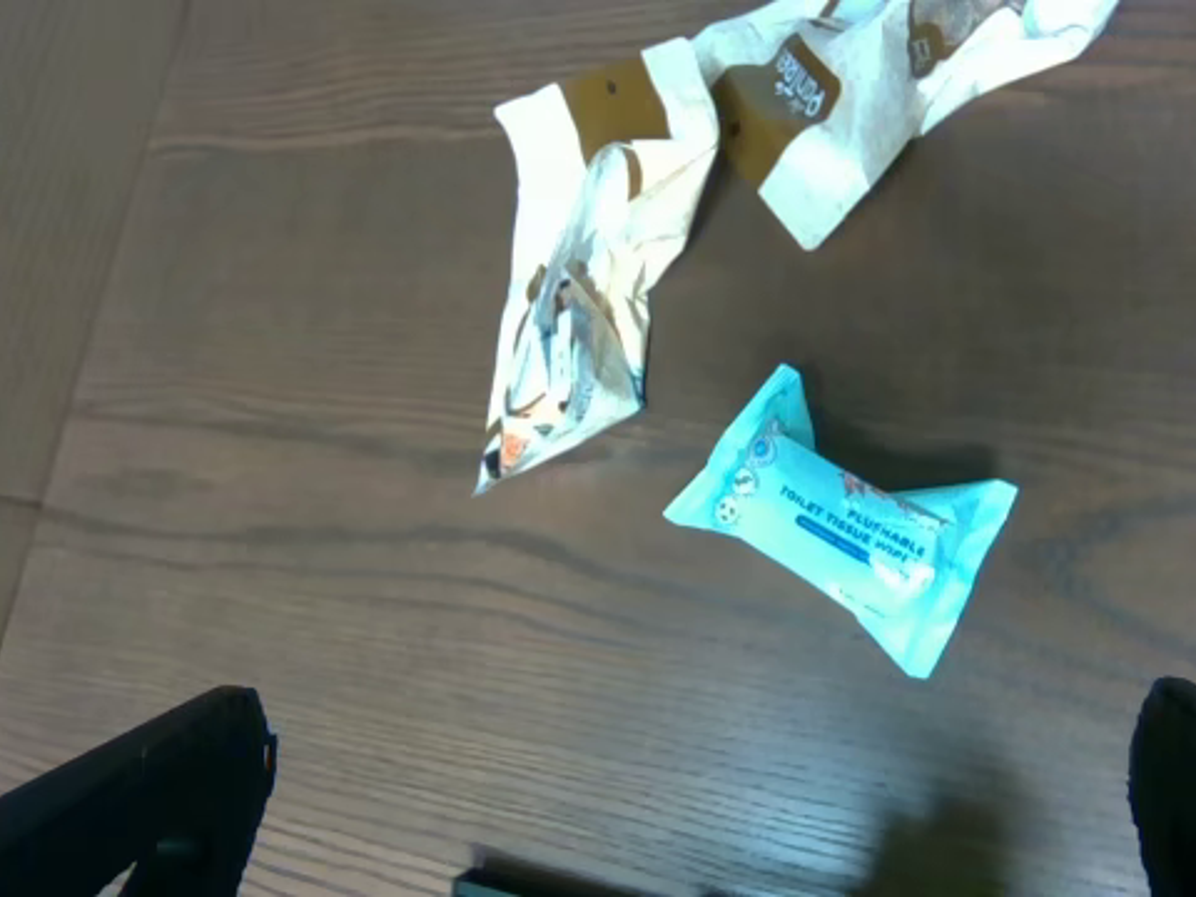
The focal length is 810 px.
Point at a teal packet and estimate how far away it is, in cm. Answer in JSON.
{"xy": [885, 549], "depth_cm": 31.4}
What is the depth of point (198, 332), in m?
0.507
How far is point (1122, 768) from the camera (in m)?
0.311
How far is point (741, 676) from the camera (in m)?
0.362
